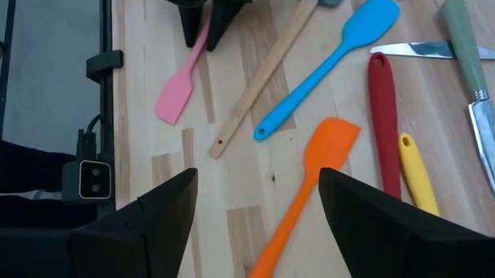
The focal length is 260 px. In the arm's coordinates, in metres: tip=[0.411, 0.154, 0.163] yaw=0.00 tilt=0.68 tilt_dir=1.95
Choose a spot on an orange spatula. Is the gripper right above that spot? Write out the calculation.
Orange spatula: at (305, 185)
Spot straight below the gripper: (292, 192)
Error right in the picture ≈ 0.013 m
Error up in the picture ≈ 0.007 m
Picture right, in the arm's axes = (cos(yaw), sin(yaw)) = (cos(0.00), sin(0.00)) = (1.000, 0.000)
Picture up, in the arm's axes = (-sin(yaw), cos(yaw)) = (0.000, 1.000)
Move = error right * picture right + error up * picture up = 0.013 * (1.000, 0.000) + 0.007 * (0.000, 1.000) = (0.013, 0.007) m
Target = tip + move = (0.411, 0.154) + (0.013, 0.007) = (0.424, 0.161) m
Distance to move = sqrt(0.013^2 + 0.007^2) = 0.015 m
Lined up (within 0.02 m)? 0.015 < 0.02, so yes
